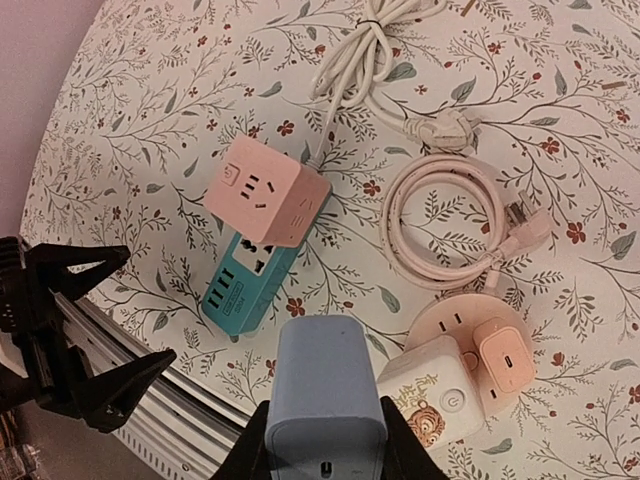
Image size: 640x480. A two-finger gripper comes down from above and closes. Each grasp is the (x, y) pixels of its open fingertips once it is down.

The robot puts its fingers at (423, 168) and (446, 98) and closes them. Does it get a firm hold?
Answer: Yes

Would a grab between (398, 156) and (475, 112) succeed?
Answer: Yes

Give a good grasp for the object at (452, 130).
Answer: [[433, 162], [435, 106]]

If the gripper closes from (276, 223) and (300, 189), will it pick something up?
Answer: No

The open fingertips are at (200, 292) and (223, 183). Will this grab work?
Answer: No

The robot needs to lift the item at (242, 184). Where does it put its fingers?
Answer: [[239, 239], [303, 150]]

